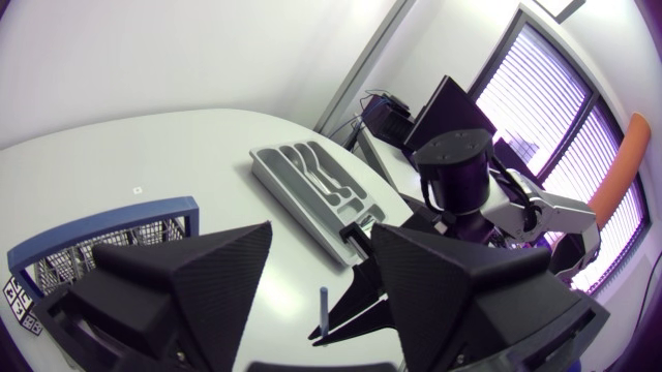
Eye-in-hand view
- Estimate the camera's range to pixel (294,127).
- Maybe 910 millimetres.
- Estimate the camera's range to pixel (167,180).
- Maybe 418 millimetres.
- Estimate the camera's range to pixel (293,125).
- Maybe 926 millimetres.
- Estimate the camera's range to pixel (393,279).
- Maybe 79 millimetres.
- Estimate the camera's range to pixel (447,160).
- Maybe 159 millimetres.
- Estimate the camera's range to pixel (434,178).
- Maybe 168 millimetres.
